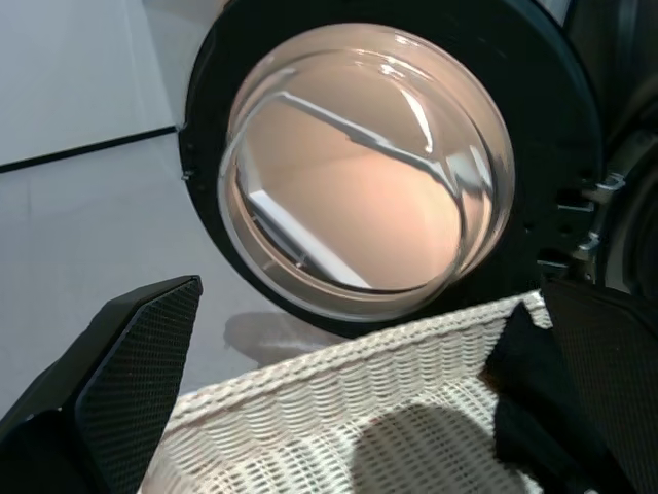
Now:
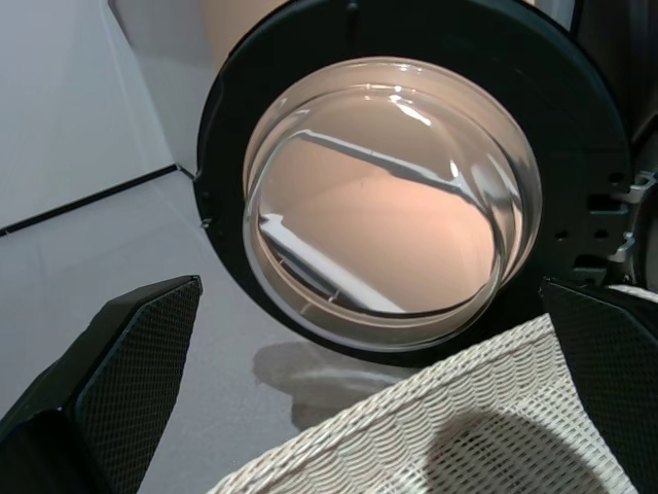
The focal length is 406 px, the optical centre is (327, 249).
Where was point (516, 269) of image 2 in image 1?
[482, 256]
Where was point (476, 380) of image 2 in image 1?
[424, 352]
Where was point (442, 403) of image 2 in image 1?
[387, 369]
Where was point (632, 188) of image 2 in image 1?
[600, 187]
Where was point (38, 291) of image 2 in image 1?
[21, 233]
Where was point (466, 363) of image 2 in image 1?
[415, 334]
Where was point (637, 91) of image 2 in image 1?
[618, 93]
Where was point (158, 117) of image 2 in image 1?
[163, 76]
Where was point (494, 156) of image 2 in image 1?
[471, 140]
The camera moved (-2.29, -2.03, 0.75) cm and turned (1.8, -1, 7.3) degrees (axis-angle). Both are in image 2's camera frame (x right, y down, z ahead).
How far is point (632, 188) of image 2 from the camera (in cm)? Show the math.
Same point in image 1: (600, 187)
Lens distortion: small
Without the rotation = (600, 187) rotated by (-1.8, 1, -7.3) degrees = (599, 165)
Parallax in x = 599 - 632 = -33 px
Pixels from centre = 599 - 327 = 272 px
Depth = (focal length · move right - pixels from centre · move ahead) / parallax = (406 · (-2.29) - 272 · 0.75) / (-33) = (-929.74 - 204) / (-33) = -1133.74 / (-33) = 34.4 cm
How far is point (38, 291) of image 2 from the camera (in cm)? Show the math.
Same point in image 1: (21, 233)
Lens distortion: small
Without the rotation = (21, 233) rotated by (-1.8, 1, -7.3) degrees = (33, 284)
Parallax in y = 284 - 291 = -7 px, too small to triangulate
Depth ≈ 117.5 cm
